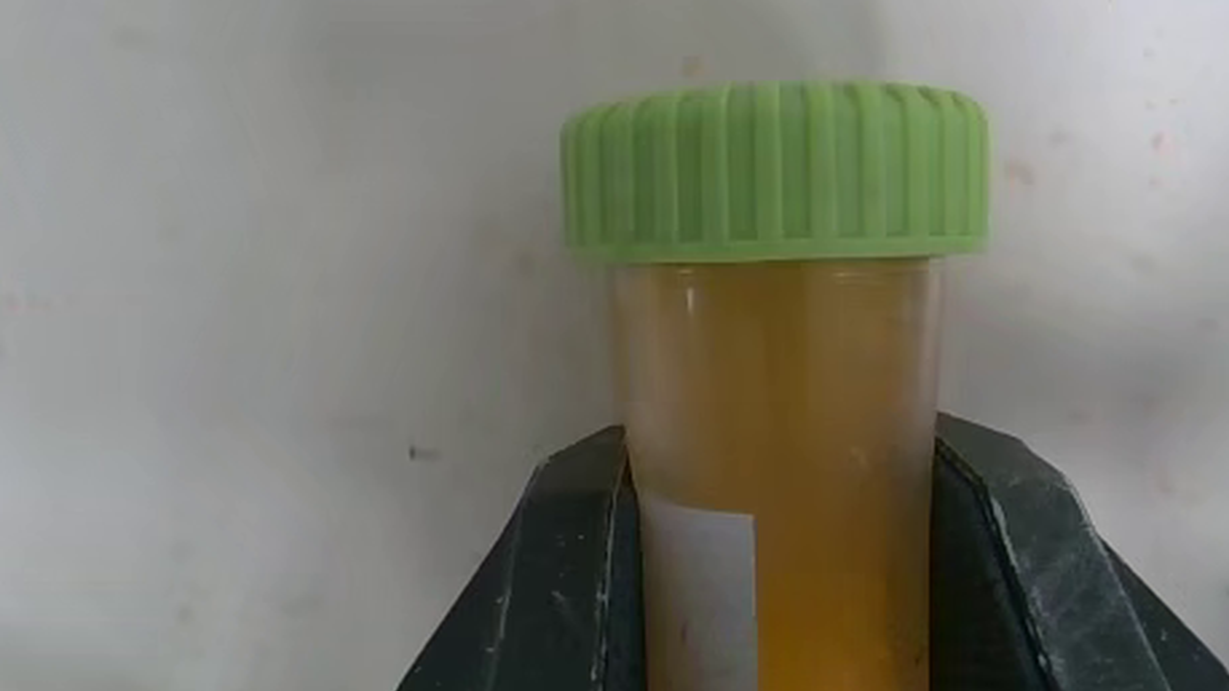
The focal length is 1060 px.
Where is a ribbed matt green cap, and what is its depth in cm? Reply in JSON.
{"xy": [759, 170], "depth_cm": 7.0}
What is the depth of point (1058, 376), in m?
0.104
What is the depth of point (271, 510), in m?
0.105
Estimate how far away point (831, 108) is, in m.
0.070
